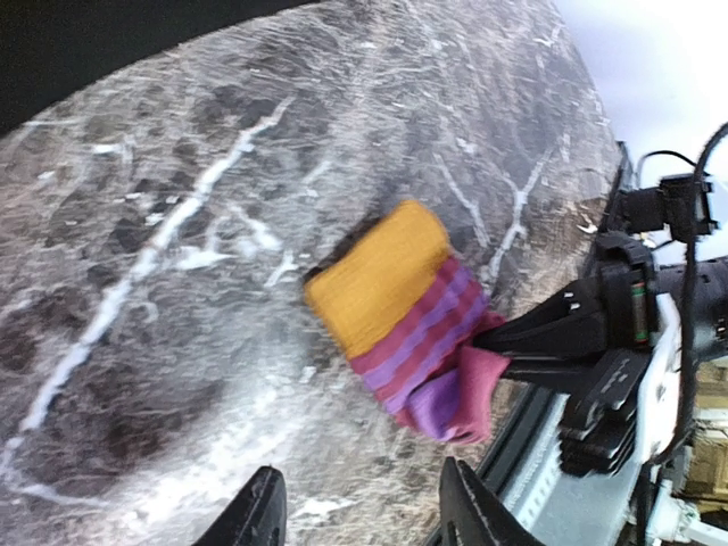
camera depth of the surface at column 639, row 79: 48.7 centimeters
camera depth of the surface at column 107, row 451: 11.0 centimeters
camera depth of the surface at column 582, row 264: 35.6 centimeters
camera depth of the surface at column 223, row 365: 14.1 centimeters
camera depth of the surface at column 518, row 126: 29.6 centimeters
